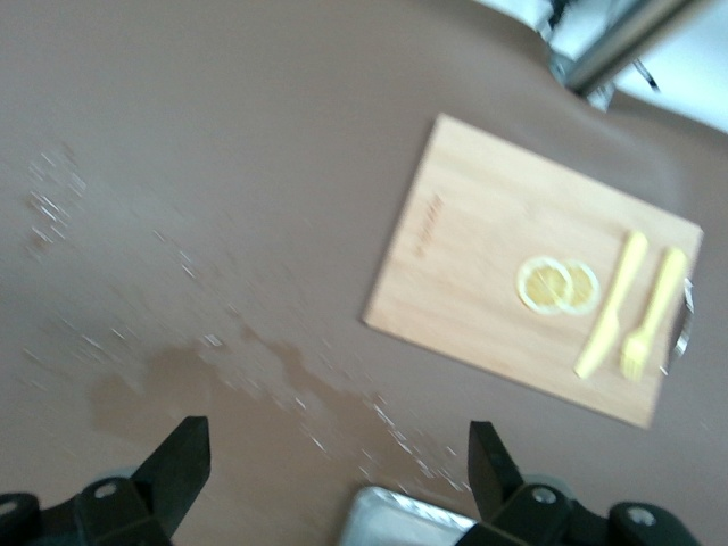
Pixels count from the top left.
[request] What's the along-axis gap between the gripper tips and the scale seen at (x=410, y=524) (cm)? A rough figure will do. Spell it out.
[reply] Twenty-three centimetres.
[request] how much to move the arm left or right and up or down so it lines up with the scale
(in cm) A rough figure will do. Spell it out.
[reply] Right by five centimetres and down by nineteen centimetres.
